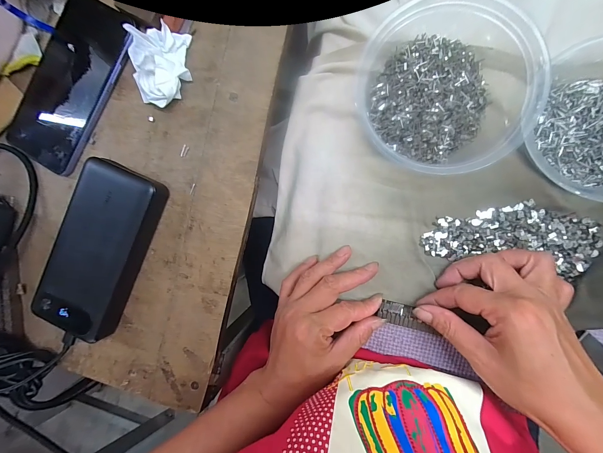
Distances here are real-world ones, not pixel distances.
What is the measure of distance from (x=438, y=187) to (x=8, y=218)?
1.367 ft

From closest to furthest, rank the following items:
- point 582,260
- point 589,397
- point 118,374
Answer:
point 589,397 → point 582,260 → point 118,374

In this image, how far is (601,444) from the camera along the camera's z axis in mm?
160

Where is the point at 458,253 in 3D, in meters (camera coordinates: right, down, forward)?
(0.143, 0.025, 0.250)

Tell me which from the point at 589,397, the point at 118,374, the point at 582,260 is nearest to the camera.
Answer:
the point at 589,397

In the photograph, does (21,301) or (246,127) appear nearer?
(246,127)

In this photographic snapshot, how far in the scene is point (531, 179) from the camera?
0.240 meters

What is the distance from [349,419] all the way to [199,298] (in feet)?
0.520

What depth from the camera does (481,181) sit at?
9.80 inches

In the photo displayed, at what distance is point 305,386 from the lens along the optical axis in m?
0.222

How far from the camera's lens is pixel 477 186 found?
250 millimetres

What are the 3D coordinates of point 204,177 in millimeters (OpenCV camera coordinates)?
(-90, -45, 254)

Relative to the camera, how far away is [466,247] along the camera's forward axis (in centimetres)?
24.7

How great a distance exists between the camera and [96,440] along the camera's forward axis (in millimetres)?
1252

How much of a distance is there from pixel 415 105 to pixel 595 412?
23.7 cm

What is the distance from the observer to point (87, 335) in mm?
245

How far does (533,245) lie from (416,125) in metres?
0.142

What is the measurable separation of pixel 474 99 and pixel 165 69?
268 mm

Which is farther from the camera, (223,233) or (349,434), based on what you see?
(223,233)

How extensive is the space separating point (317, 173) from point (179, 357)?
8.63 inches

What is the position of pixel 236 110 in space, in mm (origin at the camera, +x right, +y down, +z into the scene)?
(-59, -106, 249)

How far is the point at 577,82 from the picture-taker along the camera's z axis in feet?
0.758
